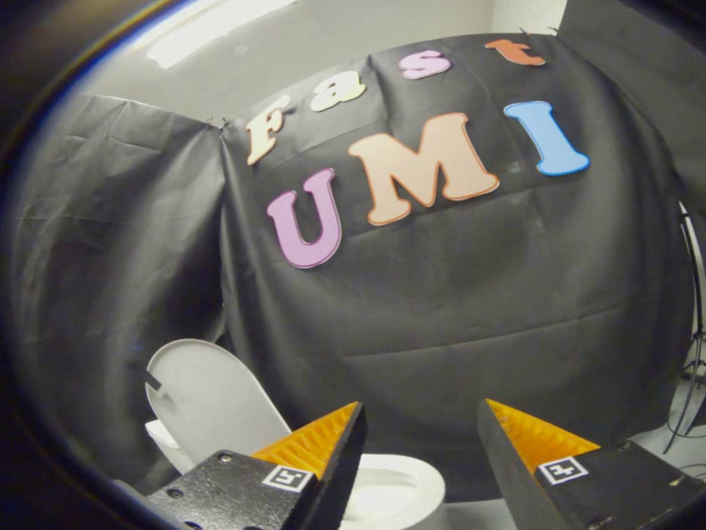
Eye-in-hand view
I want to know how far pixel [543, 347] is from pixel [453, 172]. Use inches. 21.7 in
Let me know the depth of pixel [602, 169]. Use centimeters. 42.6 cm
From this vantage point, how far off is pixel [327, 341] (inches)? 30.4 in
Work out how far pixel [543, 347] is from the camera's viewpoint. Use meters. 0.483 m
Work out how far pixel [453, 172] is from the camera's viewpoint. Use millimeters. 636 mm
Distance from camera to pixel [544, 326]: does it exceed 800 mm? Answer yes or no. no
